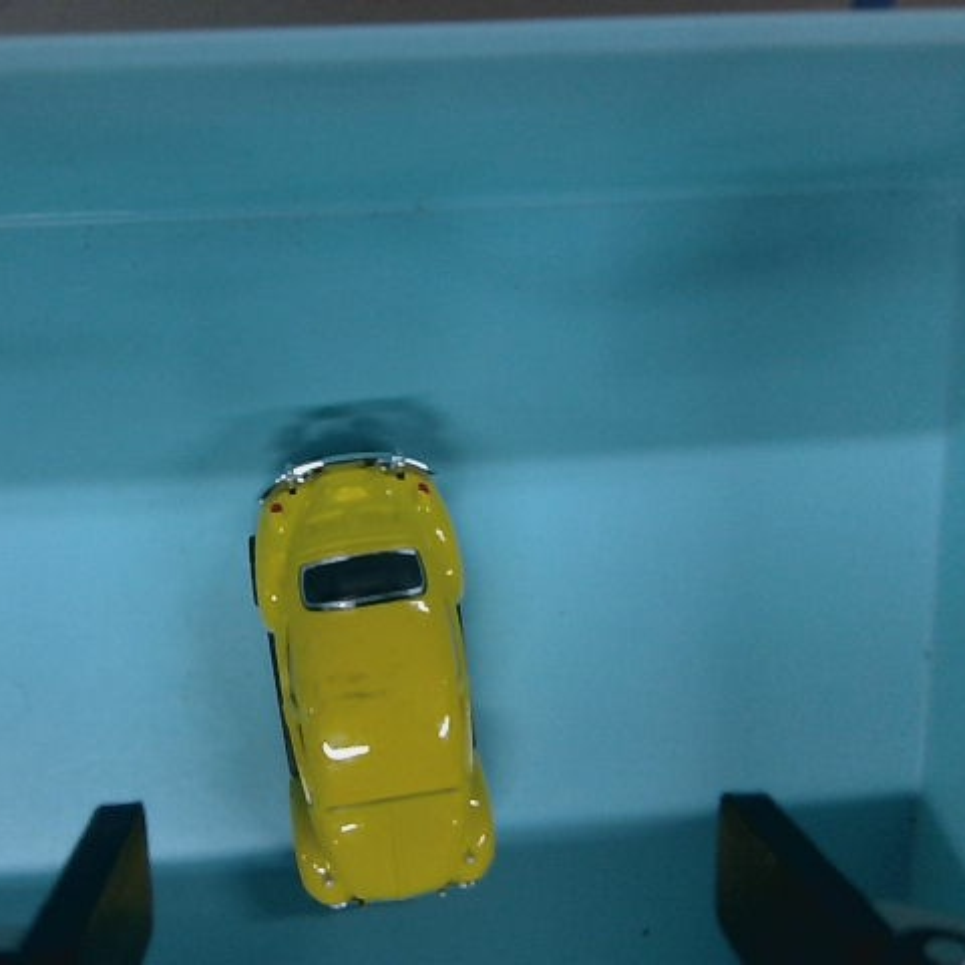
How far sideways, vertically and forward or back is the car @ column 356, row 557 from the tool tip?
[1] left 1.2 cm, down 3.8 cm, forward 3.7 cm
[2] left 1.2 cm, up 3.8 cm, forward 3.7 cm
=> 2
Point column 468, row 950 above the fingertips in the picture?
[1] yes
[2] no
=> 2
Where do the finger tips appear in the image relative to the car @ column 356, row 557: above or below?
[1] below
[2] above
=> 1
